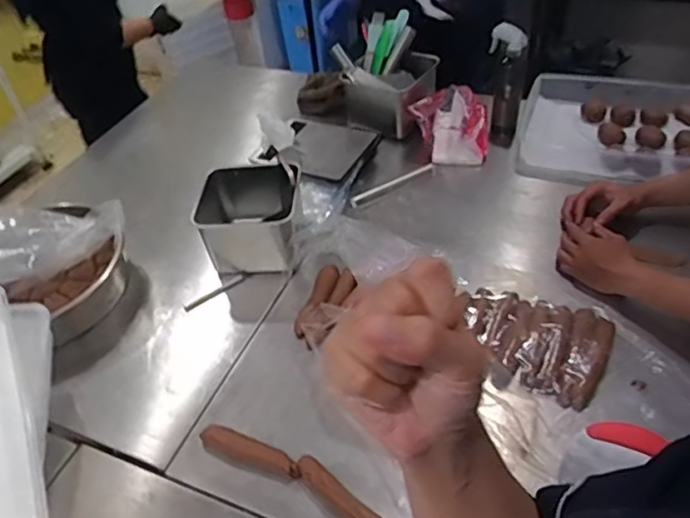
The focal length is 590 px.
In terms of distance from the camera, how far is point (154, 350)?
3.083ft

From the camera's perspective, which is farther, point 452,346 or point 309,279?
point 309,279

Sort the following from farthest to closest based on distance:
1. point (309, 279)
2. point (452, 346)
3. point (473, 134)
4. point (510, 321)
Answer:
1. point (473, 134)
2. point (309, 279)
3. point (510, 321)
4. point (452, 346)

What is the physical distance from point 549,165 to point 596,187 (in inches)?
6.31

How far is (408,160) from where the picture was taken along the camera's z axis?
1.32 meters

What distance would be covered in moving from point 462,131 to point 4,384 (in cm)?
92.8

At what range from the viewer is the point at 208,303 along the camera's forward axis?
1.02m

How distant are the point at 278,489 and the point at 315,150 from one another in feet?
2.35

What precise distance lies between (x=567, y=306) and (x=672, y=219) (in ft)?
1.16

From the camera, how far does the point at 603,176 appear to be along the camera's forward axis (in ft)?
3.84

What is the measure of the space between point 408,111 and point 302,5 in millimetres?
1721

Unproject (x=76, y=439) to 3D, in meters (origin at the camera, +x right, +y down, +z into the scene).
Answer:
(-0.381, 0.256, 0.836)

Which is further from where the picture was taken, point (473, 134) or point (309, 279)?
point (473, 134)

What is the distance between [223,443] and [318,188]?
0.54m

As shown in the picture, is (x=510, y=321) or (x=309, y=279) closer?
(x=510, y=321)

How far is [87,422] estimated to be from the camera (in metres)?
0.85

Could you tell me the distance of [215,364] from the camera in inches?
36.41

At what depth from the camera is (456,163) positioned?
3.983 ft

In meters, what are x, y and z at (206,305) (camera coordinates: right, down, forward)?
(-0.239, 0.080, 1.019)

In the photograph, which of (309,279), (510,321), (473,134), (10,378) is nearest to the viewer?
(10,378)

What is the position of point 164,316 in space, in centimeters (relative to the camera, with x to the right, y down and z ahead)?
(-30.6, 9.6, 99.8)

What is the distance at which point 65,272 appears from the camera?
1.05 m

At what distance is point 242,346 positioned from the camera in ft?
3.12
